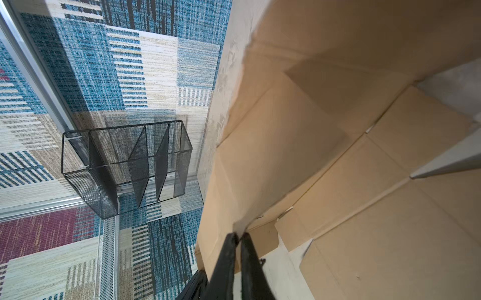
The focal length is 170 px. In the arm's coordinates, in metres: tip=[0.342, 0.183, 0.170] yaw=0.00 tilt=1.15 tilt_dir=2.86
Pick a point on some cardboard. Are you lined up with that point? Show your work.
Cardboard: at (399, 252)
Spot straight below the gripper: (381, 189)
Offset right in the image ≈ 0.021 m
Offset up in the image ≈ -0.048 m
Image right, in the arm's axes = (cos(yaw), sin(yaw)) = (cos(0.00), sin(0.00)) = (1.000, 0.000)
Image up, in the arm's axes = (-sin(yaw), cos(yaw)) = (0.000, 1.000)
Move = offset right * image right + offset up * image up = 0.021 * (1.000, 0.000) + (-0.048) * (0.000, 1.000) = (0.021, -0.048) m
Target = tip + move = (0.342, 0.183) + (0.021, -0.048) = (0.363, 0.135) m
Distance to move = sqrt(0.021^2 + (-0.048)^2) = 0.052 m
Lined up (within 0.02 m)? 0.052 >= 0.02, so no
